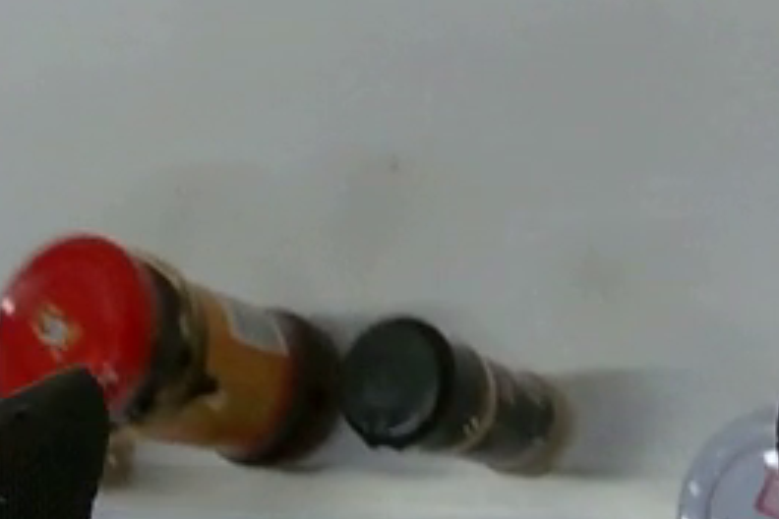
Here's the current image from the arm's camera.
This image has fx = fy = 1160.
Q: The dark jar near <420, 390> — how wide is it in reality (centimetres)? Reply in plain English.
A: The physical width of the dark jar near <420, 390> comes out to 3.4 centimetres.
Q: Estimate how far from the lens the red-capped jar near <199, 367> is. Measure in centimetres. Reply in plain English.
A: The depth of the red-capped jar near <199, 367> is 39.2 centimetres.
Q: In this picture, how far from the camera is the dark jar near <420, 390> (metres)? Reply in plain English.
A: The distance from the camera to the dark jar near <420, 390> is 0.349 metres.
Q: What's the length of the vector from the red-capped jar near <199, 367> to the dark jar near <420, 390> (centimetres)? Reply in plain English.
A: The distance of the red-capped jar near <199, 367> from the dark jar near <420, 390> is about 8.9 centimetres.
